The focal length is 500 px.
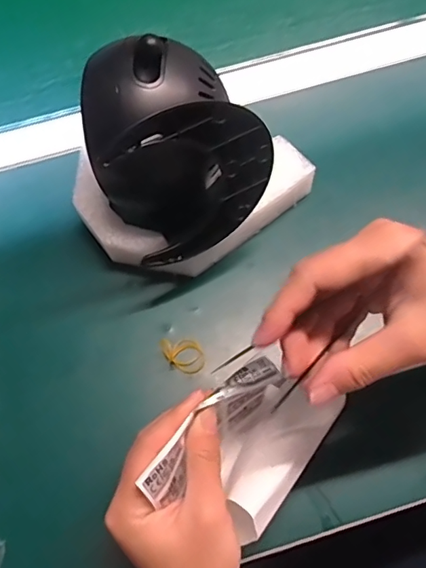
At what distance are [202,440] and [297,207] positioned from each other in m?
0.211

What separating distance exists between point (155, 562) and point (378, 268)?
0.188 metres

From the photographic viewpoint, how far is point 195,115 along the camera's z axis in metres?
0.276

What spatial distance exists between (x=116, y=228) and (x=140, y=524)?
0.659 ft

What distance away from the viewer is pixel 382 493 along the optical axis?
0.333 metres

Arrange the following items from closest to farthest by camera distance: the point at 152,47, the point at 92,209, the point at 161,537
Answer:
1. the point at 161,537
2. the point at 152,47
3. the point at 92,209

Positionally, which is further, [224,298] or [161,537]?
[224,298]

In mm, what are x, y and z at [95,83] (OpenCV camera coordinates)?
(-71, -122, 297)

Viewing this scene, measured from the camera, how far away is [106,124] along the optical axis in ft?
0.993

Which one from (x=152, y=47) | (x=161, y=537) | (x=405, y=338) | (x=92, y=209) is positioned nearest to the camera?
(x=405, y=338)

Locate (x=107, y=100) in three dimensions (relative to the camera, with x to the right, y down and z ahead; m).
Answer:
(-0.065, -0.112, 0.299)

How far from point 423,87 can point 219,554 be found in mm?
421

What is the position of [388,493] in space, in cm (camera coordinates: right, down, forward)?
(11.5, 13.7, 33.3)

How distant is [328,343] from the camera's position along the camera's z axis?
258 millimetres

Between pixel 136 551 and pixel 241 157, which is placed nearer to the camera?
pixel 136 551

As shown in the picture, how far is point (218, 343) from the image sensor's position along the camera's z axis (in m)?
0.383

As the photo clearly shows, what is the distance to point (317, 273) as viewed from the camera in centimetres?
23.0

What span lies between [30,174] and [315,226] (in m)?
0.249

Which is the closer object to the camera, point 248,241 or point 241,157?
point 241,157

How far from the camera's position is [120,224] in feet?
1.213

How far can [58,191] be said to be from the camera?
1.364ft

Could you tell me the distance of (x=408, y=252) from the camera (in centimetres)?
21.7

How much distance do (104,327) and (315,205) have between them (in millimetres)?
198
